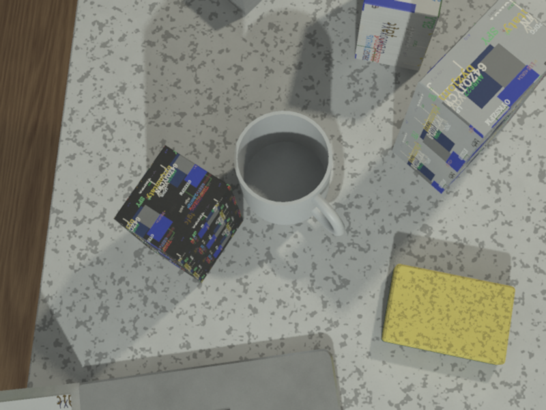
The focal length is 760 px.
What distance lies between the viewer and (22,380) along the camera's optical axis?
1536 millimetres

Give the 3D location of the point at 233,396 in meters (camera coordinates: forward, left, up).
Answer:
(0.673, 0.035, -0.169)

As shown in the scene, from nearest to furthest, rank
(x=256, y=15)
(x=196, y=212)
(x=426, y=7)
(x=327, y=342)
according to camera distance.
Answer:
1. (x=196, y=212)
2. (x=426, y=7)
3. (x=327, y=342)
4. (x=256, y=15)

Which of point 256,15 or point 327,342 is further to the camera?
point 256,15

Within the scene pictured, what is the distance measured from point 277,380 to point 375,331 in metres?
0.099

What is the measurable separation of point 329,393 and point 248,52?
1.107 ft

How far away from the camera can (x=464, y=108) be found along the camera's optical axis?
553 mm

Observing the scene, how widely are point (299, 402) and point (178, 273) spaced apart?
16.2 centimetres

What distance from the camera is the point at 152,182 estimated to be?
0.592 metres

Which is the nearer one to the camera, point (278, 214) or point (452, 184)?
point (278, 214)

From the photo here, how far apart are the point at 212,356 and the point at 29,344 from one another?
976 millimetres

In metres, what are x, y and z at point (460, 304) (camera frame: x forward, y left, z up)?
(0.671, -0.165, -0.087)

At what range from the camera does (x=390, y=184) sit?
72.2 cm

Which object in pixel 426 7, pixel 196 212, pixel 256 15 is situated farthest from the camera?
pixel 256 15

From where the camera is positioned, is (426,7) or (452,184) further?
(452,184)

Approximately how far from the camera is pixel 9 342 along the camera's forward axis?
5.098 ft

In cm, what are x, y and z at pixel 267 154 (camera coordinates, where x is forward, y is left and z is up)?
(72.9, 0.6, 4.9)

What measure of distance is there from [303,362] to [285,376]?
0.020 m

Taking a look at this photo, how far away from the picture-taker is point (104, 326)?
70.3cm

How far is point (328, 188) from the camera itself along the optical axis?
0.714 meters

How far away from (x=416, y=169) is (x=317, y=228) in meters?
0.109

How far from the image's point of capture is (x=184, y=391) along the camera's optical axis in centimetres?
67.5

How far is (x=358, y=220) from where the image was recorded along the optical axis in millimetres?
715
